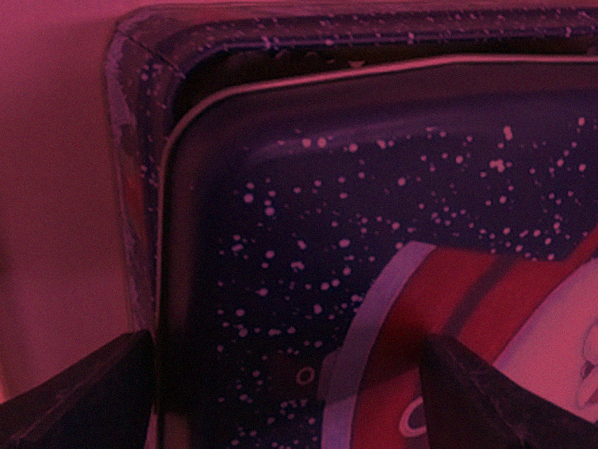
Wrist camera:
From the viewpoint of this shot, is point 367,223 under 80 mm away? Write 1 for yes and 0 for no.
0
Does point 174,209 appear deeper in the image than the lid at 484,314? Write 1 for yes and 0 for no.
0
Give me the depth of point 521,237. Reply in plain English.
The depth of point 521,237 is 144 mm.
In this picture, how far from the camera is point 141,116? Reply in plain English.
The camera is separated from point 141,116 by 139 mm.
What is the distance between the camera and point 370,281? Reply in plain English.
Looking through the camera, point 370,281 is about 133 mm away.
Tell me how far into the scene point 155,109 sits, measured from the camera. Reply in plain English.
The estimated depth of point 155,109 from the camera is 131 mm.
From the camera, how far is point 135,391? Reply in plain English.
The distance from the camera to point 135,391 comes out to 133 mm.
